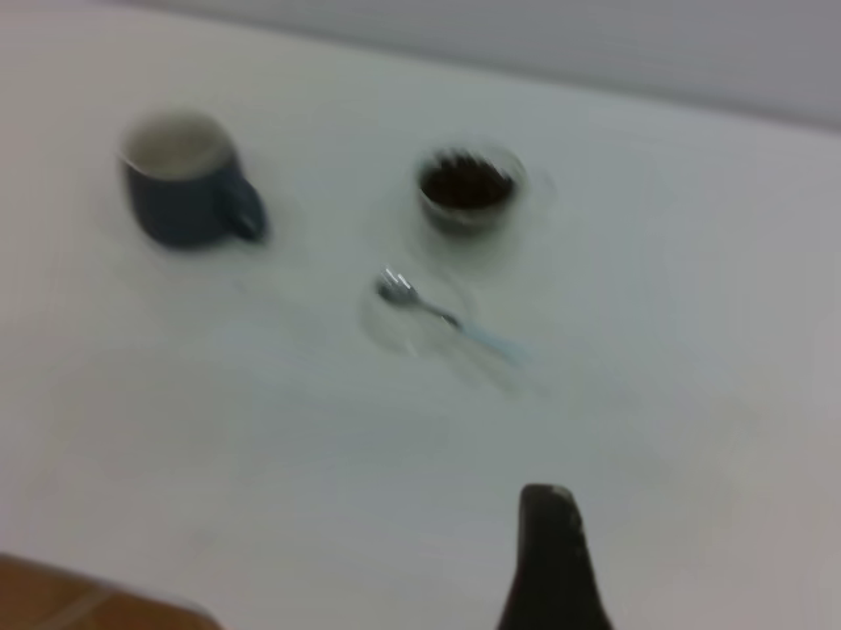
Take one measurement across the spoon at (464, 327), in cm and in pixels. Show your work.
Actual size ~ 12.8 cm
Edge pixels: (377, 279), (522, 359)
Size in the image = sqrt((522 - 377)**2 + (359 - 279)**2) = 166 px
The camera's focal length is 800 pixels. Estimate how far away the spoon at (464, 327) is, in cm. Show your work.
Distance from the camera = focal length * actual size / size in the image = 800 * 12.8 / 166 = 61.7 cm
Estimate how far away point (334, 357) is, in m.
0.579
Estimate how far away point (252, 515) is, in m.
0.509
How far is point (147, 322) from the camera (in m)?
0.589
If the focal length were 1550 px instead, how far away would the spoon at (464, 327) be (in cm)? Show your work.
Distance from the camera = focal length * actual size / size in the image = 1550 * 12.8 / 166 = 119.5 cm
